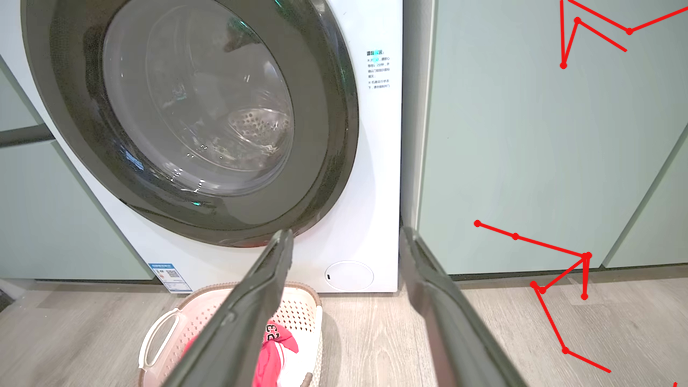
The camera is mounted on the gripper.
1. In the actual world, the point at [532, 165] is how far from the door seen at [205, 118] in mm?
553 millimetres
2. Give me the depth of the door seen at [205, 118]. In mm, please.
436 millimetres
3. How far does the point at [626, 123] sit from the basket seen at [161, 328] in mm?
854 millimetres
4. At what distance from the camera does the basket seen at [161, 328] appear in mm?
470 millimetres
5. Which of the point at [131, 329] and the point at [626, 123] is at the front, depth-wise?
the point at [626, 123]
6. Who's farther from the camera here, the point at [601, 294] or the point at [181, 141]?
the point at [601, 294]
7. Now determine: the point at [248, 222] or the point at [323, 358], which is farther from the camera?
the point at [323, 358]
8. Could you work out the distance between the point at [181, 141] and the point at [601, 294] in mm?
978 millimetres
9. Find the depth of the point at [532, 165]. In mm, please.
430 millimetres
